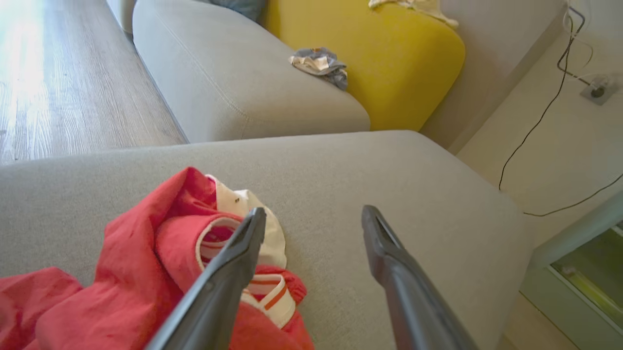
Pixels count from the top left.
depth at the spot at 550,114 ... 33 inches
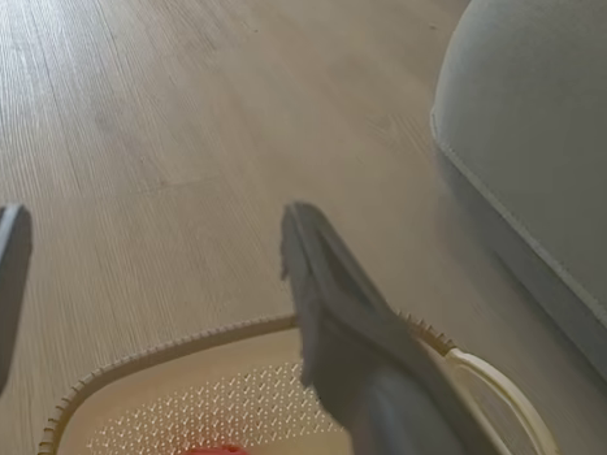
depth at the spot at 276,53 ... 40 inches
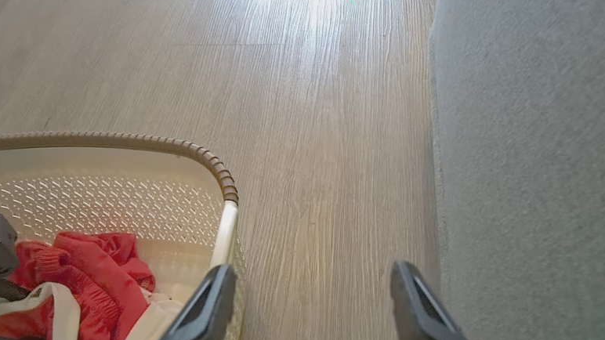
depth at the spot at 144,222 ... 14 inches
